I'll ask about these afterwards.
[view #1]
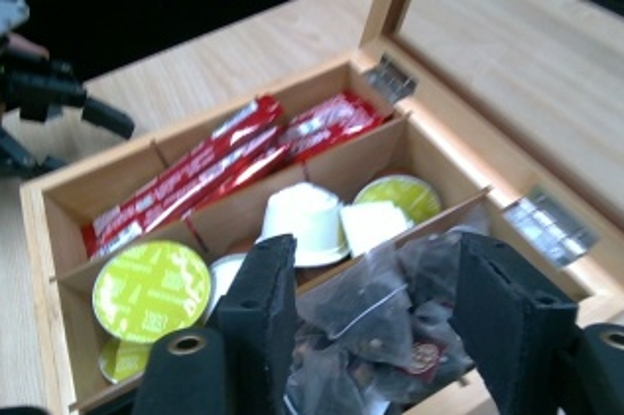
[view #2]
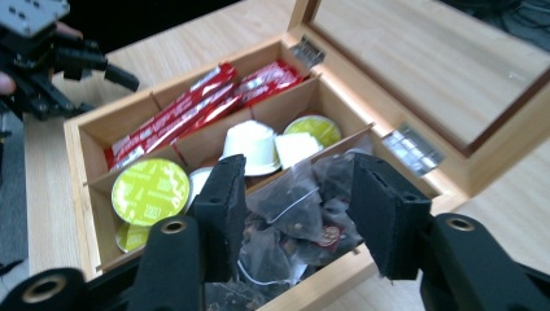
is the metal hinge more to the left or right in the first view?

Right

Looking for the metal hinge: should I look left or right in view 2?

Right

